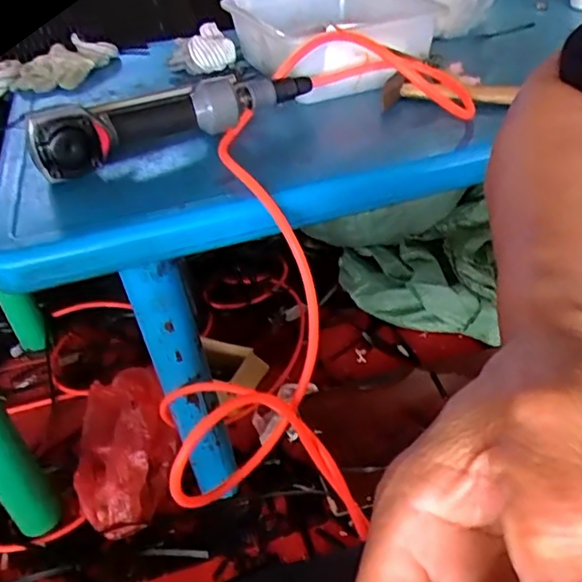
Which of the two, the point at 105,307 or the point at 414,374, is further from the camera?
the point at 105,307

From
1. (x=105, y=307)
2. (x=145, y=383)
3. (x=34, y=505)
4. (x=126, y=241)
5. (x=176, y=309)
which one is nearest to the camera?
(x=126, y=241)

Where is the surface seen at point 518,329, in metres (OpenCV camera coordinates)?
(0.076, 0.013, 0.195)

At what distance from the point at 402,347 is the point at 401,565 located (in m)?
0.919

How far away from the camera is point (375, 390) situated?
3.171 ft

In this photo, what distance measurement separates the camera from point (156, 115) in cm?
58.8

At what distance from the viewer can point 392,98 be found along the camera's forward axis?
0.652 meters

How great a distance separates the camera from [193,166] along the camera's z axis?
0.568m

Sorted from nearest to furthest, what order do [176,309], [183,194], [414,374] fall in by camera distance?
[183,194] → [176,309] → [414,374]

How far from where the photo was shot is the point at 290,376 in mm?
1023

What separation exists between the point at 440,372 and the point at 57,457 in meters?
0.649

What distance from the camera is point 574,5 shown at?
0.881 meters

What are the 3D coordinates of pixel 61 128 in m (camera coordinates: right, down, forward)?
(-0.202, -0.143, 0.511)

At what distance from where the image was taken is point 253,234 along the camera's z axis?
19.93 inches

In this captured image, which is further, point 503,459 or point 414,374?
point 414,374

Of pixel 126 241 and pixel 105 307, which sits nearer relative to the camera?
pixel 126 241

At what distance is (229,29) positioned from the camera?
0.908 m

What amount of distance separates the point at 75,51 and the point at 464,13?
575 millimetres

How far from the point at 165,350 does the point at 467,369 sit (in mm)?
595

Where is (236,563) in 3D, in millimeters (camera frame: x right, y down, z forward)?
(-71, 353, 753)

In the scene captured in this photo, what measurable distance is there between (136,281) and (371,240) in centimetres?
65.7

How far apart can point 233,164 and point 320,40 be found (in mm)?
192

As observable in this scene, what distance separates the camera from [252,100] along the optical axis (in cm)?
59.9
